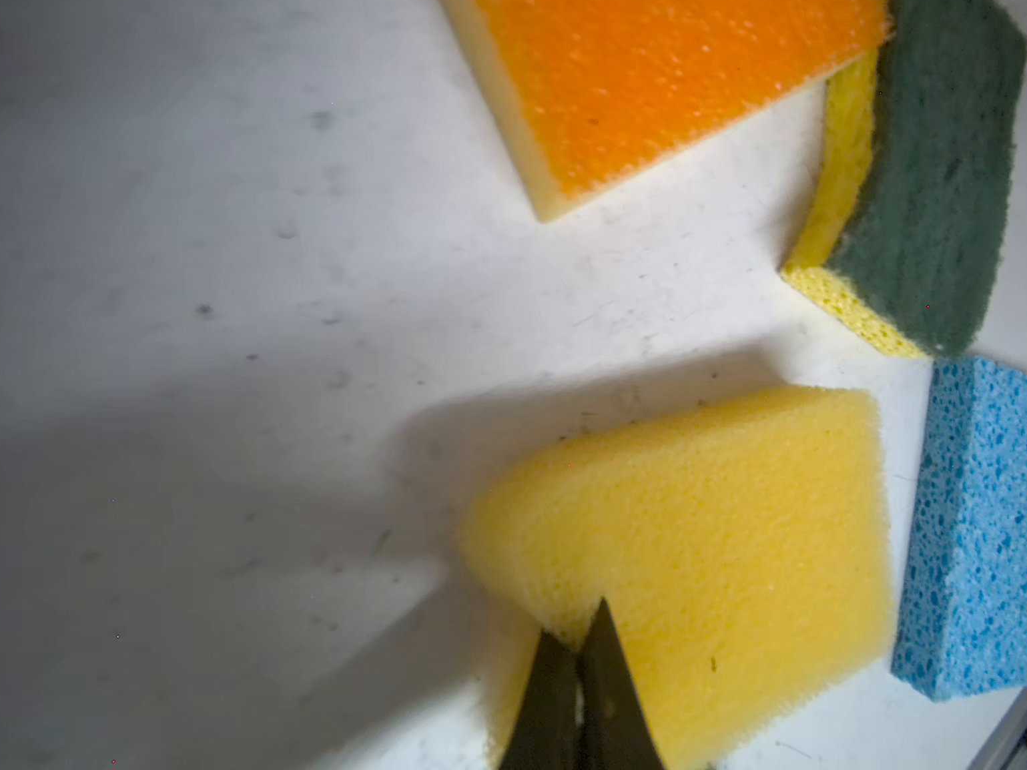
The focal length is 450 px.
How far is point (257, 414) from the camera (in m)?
0.09
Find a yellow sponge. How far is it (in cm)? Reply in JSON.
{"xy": [713, 518], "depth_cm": 10.1}
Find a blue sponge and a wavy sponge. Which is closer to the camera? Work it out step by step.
Blue sponge: pixel (997, 415), depth ≈ 17.3 cm
Wavy sponge: pixel (895, 257), depth ≈ 13.2 cm
Compare the depths: 13.2 < 17.3
Answer: wavy sponge
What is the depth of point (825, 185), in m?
0.14
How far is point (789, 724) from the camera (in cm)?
15.1
